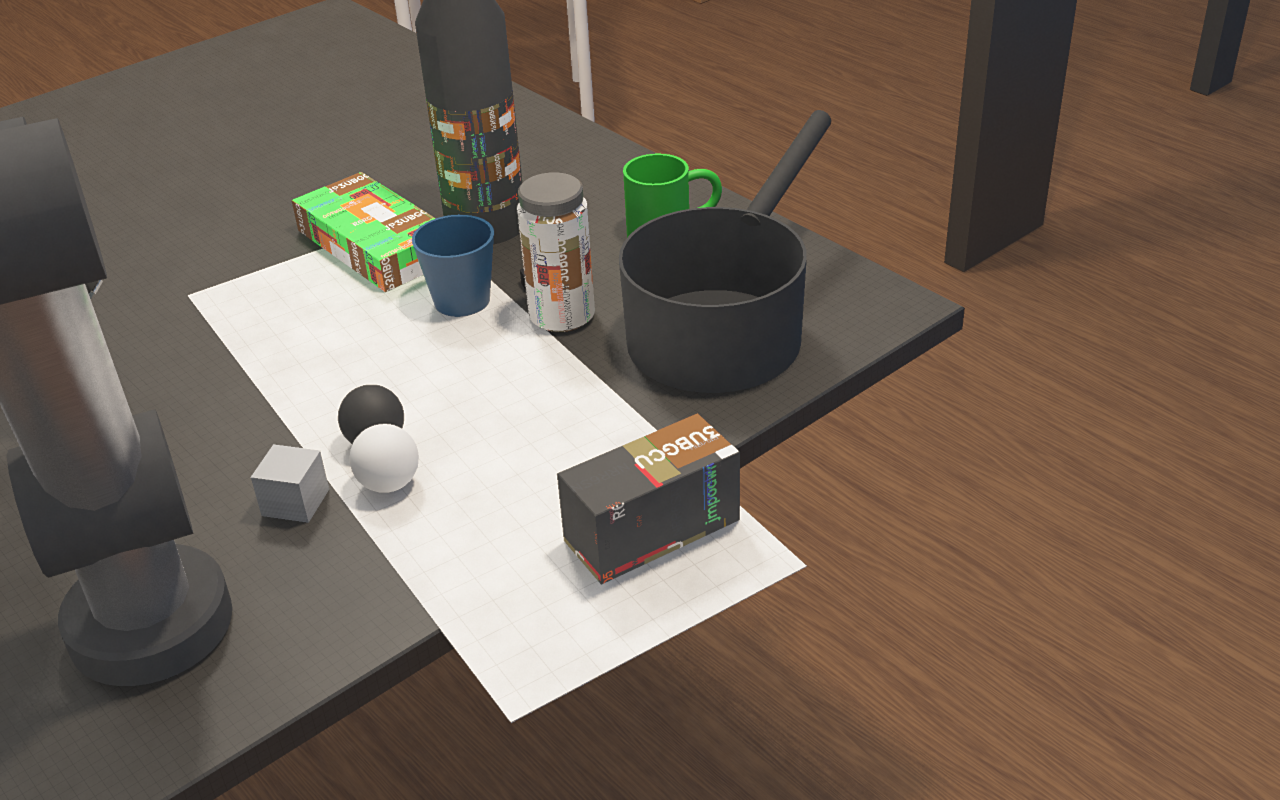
- Work out whether the cup located at (456, 274) or point (794, 210) is the more distant one. Answer in a sentence.
- Point (794, 210) is the more distant one.
- From the camera, how far is the box located at (364, 228)? Tell me briefly.
- 145 cm, roughly.
- Is the camera closer to the jar located at (556, 251) than to point (522, 148)? (Y/N)
- Y
- Estimate the distance between the camera and point (579, 363). Tell me briefly.
- Roughly 131 cm from the viewpoint.
- Report the depth value at the ball located at (368, 410). Tell me briefly.
- About 119 cm.
- farther from camera: point (447, 440) or point (210, 566)? Answer in a sentence.
- That would be point (447, 440).
